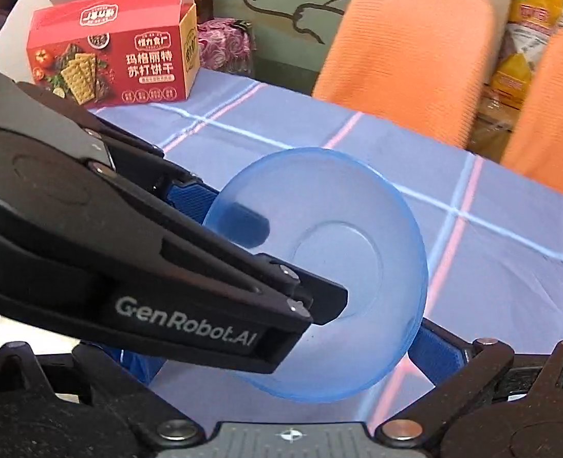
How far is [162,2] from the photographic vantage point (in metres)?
0.405

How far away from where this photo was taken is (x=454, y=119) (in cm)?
73.2

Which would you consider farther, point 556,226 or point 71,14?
point 71,14

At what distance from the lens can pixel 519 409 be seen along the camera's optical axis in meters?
0.054

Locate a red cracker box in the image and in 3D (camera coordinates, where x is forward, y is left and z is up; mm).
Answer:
(114, 59), at (429, 217, 218)

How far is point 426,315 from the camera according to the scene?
0.269 metres

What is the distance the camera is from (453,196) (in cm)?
36.2

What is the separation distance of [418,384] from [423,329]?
140 mm

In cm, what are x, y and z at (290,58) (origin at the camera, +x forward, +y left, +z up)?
(153.2, -3.5, 72.6)

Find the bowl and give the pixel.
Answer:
[345, 270]

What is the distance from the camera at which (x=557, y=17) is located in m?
0.797

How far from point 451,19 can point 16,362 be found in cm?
86.7

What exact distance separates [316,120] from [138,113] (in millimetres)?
231

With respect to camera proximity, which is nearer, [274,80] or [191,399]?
[191,399]

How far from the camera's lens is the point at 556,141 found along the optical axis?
0.664 m

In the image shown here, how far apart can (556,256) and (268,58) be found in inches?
60.34

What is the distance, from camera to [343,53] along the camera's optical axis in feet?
2.734

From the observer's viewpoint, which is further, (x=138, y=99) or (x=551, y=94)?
(x=551, y=94)

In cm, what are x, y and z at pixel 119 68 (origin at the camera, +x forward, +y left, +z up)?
(43.9, 21.3, 20.8)
